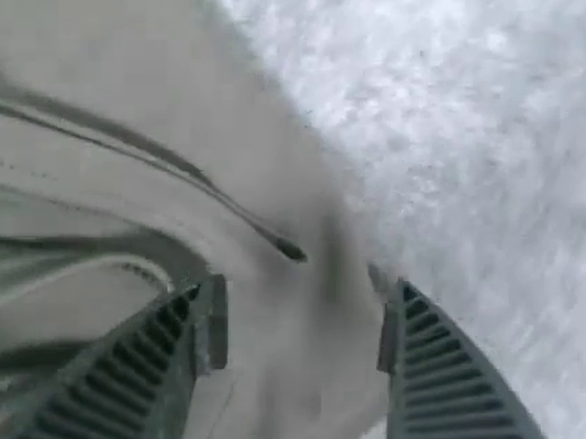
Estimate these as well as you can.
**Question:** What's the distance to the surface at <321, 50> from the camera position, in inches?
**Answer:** 6.7 in

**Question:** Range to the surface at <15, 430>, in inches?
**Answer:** 3.3 in

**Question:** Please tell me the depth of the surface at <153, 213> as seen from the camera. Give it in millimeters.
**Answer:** 157 mm

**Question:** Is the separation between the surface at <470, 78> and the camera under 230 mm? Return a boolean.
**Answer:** True

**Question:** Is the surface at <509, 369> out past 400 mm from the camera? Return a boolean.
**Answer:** False

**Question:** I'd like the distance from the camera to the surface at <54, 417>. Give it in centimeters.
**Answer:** 8.7 cm

